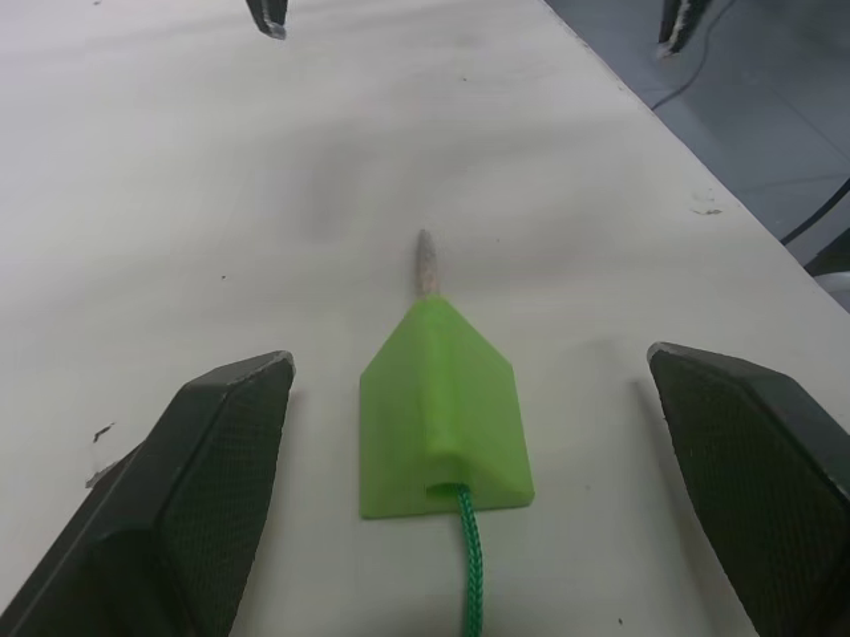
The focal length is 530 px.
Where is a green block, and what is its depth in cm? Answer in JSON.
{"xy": [441, 424], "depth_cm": 8.2}
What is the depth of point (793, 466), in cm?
6.1
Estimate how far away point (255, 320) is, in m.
0.124
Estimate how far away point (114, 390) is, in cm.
11.5
